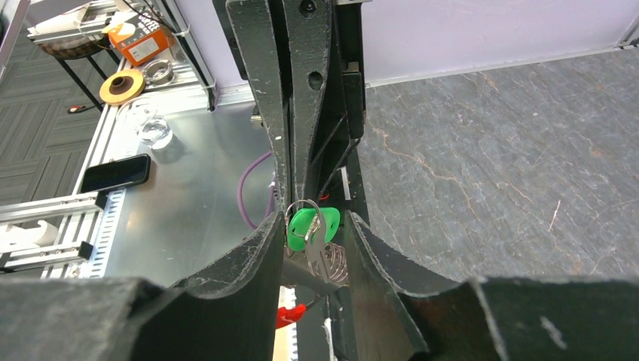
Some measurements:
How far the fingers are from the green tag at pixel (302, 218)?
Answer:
0.014 metres.
